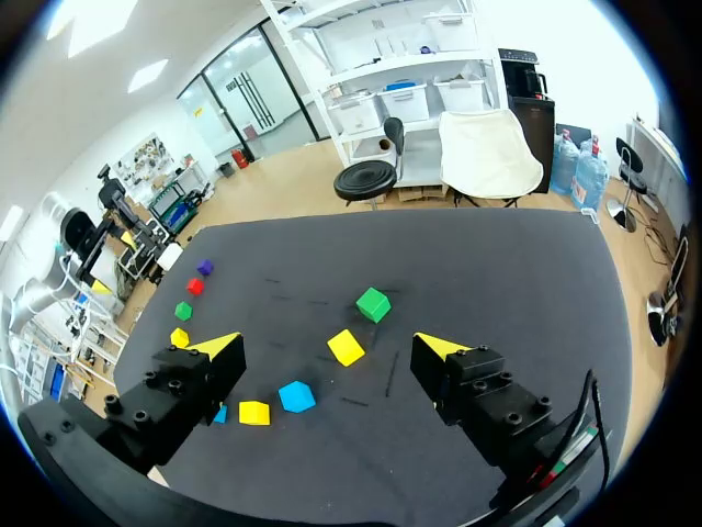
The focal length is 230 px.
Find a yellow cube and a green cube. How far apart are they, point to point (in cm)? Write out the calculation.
Yellow cube: pixel (344, 346), depth ≈ 25.8 cm
Green cube: pixel (374, 304), depth ≈ 28.3 cm
Offset in the image plane ≈ 5.9 cm
Depth offset = 28.3 - 25.8 = 2.5 cm
Straight-line distance = √(offset in the image plane² + depth offset²) = √(5.9² + 2.5²) = 6.4 cm
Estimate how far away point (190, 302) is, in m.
0.50
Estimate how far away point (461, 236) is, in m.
0.33
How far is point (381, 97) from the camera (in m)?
1.14
